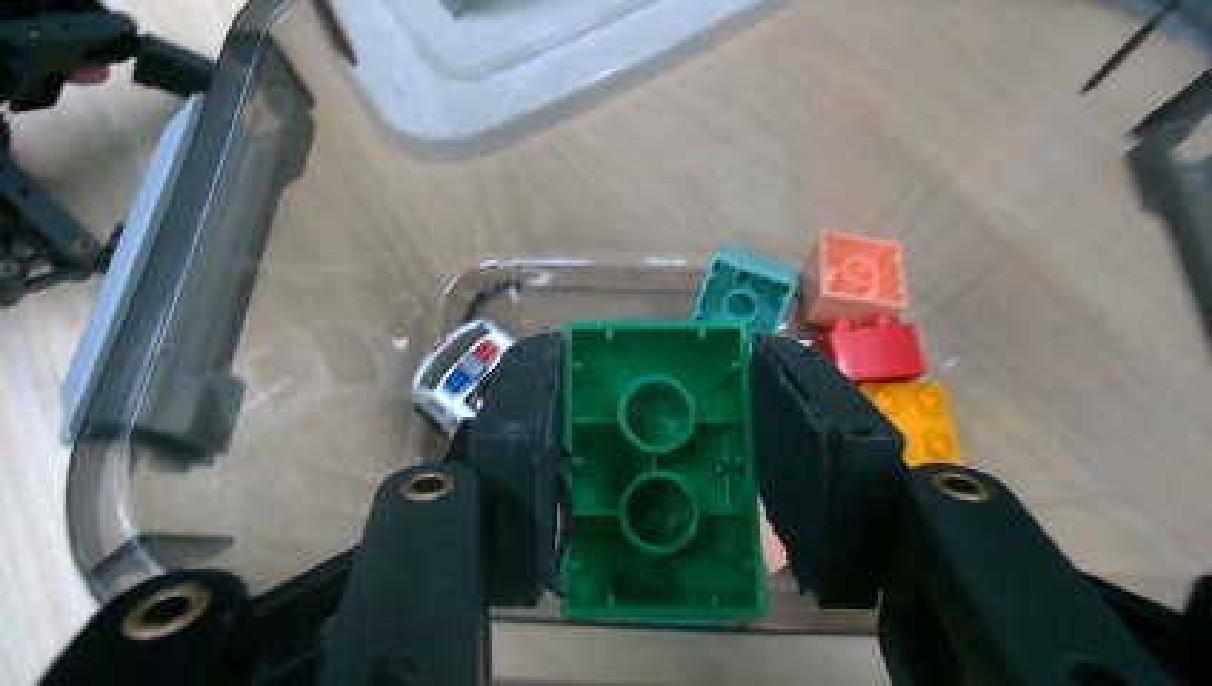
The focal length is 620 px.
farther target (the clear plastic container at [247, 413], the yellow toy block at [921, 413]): the yellow toy block
